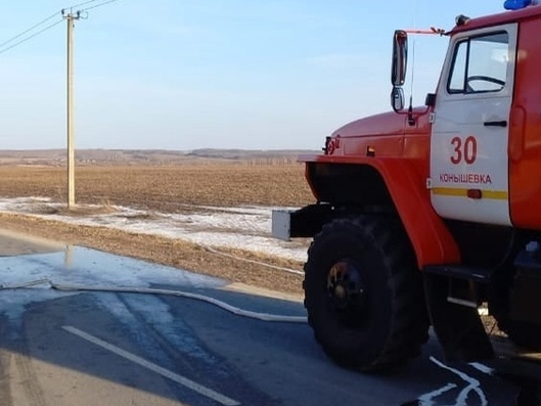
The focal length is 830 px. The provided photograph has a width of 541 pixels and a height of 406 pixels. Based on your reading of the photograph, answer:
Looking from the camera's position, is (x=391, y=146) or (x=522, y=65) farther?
(x=391, y=146)

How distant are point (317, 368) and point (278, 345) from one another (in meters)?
0.91

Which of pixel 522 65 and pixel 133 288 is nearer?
pixel 522 65

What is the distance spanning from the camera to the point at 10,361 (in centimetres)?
716

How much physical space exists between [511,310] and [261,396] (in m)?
1.89

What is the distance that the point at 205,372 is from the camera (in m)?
6.89

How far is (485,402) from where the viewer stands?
6.34 m

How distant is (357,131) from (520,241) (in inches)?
77.6

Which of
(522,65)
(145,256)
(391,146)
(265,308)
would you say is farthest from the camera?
(145,256)

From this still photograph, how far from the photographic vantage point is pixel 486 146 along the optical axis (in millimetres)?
6298

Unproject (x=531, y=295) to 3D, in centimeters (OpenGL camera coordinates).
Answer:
(171, -60, -573)

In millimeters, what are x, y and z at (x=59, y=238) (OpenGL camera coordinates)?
(-4812, -823, -18647)

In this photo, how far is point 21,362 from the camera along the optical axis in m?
7.13

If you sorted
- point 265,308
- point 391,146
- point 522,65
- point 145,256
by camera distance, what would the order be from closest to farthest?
point 522,65
point 391,146
point 265,308
point 145,256

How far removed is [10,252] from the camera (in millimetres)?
15575

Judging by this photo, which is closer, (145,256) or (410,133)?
(410,133)

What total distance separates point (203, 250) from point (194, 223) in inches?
323

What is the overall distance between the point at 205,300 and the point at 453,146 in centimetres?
459

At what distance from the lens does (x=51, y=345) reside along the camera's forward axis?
25.6ft

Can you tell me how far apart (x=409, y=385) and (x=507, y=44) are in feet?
8.96

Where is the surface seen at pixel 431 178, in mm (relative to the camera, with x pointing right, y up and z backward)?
(1276, 200, -6855)

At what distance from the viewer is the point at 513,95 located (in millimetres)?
6131

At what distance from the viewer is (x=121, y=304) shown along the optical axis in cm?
1000
